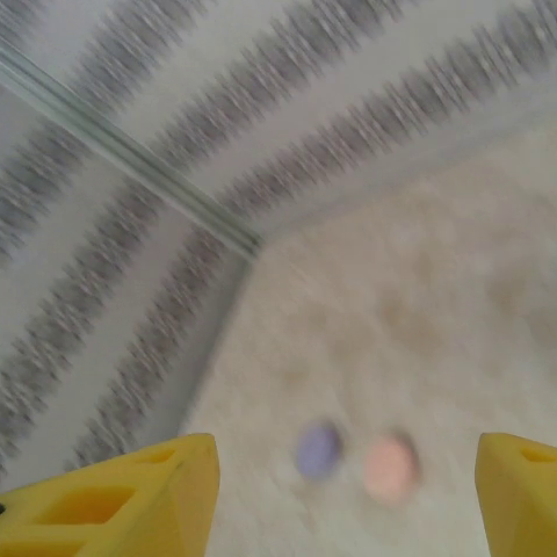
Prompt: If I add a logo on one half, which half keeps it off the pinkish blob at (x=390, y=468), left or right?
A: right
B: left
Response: B: left

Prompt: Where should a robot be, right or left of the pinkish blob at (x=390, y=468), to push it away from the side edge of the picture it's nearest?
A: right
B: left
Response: A: right

